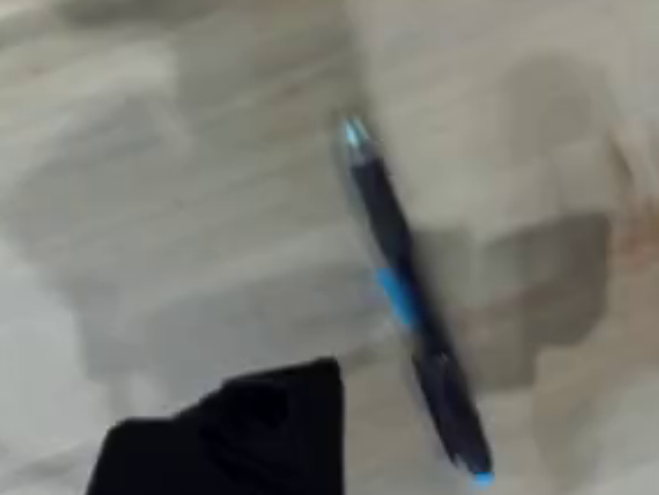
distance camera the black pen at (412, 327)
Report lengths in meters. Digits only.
0.306
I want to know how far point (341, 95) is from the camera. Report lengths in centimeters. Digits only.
28.7
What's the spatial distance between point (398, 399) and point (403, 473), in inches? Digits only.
1.2
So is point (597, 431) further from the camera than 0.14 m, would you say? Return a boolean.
True
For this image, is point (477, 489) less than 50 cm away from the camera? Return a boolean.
True
